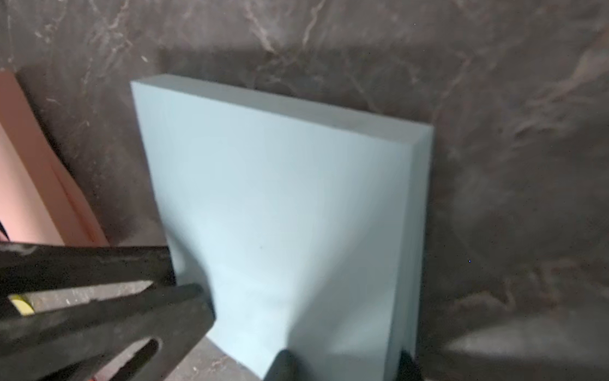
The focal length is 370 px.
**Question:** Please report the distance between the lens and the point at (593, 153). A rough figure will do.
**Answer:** Close to 2 inches.

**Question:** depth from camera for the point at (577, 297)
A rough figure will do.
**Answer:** About 3 inches.

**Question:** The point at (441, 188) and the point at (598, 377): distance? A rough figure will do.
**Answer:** Straight line: 2 inches.

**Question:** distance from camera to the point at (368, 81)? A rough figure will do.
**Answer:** I'd estimate 3 inches.

